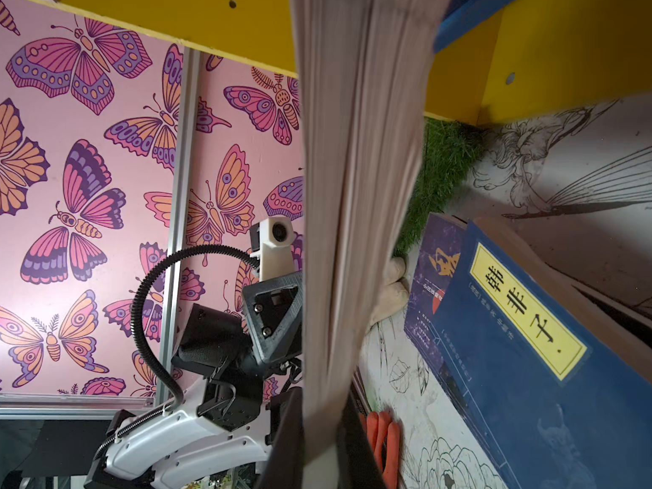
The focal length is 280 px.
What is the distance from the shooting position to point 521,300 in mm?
194

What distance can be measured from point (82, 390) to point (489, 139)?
97.7 centimetres

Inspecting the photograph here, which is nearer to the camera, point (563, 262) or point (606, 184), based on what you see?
point (606, 184)

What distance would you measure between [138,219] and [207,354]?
0.462m

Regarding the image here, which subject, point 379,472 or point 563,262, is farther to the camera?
point 563,262

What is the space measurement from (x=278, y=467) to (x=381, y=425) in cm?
40.3

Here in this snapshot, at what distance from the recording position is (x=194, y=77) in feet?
1.845

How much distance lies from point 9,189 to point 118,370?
17.47 inches

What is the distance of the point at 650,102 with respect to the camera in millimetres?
185

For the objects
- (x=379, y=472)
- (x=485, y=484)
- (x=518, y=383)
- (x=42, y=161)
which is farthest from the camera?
(x=42, y=161)

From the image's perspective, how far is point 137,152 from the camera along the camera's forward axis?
0.594 metres

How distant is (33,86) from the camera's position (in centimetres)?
53.0

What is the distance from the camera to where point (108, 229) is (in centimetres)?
61.9

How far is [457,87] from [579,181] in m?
0.142

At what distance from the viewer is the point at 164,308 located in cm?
66.4

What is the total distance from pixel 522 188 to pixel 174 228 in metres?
0.627

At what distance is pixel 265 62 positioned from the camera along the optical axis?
0.815ft

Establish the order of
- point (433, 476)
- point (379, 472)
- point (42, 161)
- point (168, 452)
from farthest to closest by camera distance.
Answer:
point (42, 161)
point (168, 452)
point (433, 476)
point (379, 472)

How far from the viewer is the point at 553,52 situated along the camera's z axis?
0.780 ft

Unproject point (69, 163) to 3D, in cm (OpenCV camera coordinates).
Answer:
(-53.4, -15.7, 57.4)

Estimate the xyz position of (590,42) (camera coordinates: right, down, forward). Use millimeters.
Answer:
(193, -139, 213)

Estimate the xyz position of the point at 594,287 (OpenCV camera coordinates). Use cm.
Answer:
(17.9, 2.7, 19.6)

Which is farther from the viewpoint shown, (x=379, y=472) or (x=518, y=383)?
(x=518, y=383)
